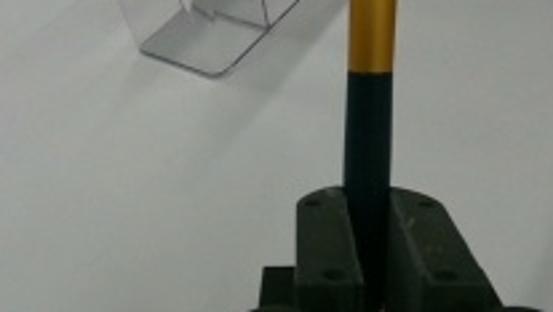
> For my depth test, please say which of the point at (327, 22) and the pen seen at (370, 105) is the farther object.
the point at (327, 22)
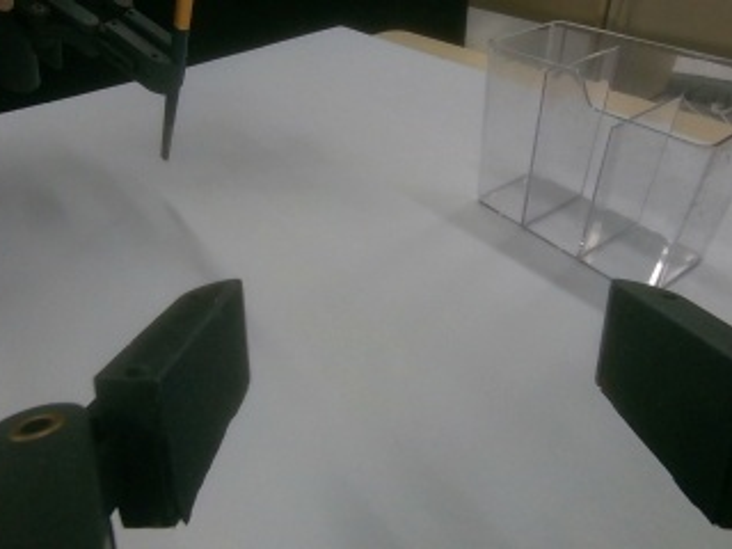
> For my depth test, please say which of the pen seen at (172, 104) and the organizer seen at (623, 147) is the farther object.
the pen
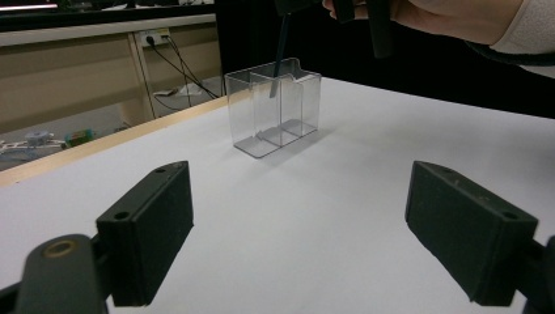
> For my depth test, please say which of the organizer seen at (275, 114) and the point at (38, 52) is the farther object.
the point at (38, 52)
